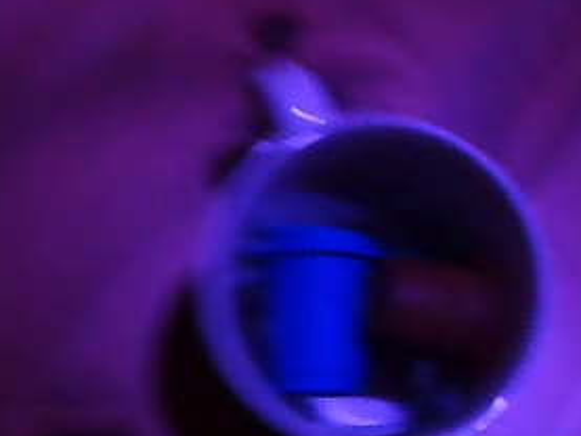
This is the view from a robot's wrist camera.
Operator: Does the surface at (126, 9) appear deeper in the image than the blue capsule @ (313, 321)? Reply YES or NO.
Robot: YES
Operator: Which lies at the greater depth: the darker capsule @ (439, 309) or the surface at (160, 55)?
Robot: surface at (160, 55)
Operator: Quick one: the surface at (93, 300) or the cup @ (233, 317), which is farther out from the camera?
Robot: surface at (93, 300)
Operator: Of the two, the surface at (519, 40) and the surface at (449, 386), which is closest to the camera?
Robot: surface at (449, 386)
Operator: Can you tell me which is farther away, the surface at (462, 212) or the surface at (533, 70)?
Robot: surface at (533, 70)
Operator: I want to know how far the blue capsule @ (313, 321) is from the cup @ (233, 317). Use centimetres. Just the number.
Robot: 2.1
